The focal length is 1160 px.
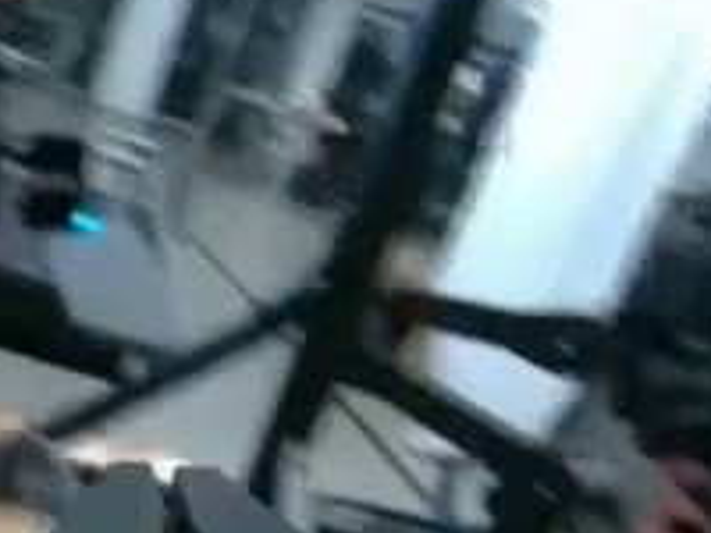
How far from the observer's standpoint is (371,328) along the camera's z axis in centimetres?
93.4

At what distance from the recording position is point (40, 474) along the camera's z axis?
2.774 feet

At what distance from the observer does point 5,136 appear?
0.661 meters

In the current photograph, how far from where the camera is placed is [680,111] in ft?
13.269

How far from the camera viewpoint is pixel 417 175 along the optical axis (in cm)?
83.0

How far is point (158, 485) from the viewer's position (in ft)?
0.325

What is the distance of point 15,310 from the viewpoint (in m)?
1.206

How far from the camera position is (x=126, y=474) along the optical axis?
100 mm

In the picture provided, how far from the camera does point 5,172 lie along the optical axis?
66.1 centimetres
